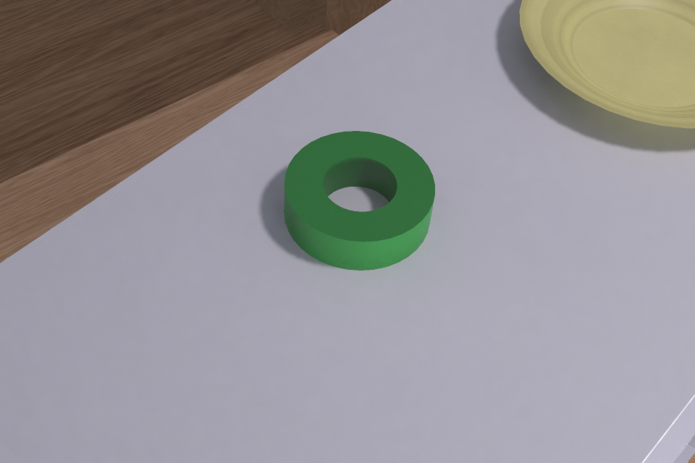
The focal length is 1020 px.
| the spot at pixel 218,109 depth from viewpoint | 44.1 in |
| the spot at pixel 208,113 distance from lens | 43.9 in |
| front-most of the spot at pixel 199,194, the spot at pixel 82,409 | the spot at pixel 82,409 |
| camera depth of the spot at pixel 209,421 | 14.9 in |
| d(the spot at pixel 209,421, the spot at pixel 26,358) | 3.0 in |
| depth to the spot at pixel 457,304 | 16.6 in |
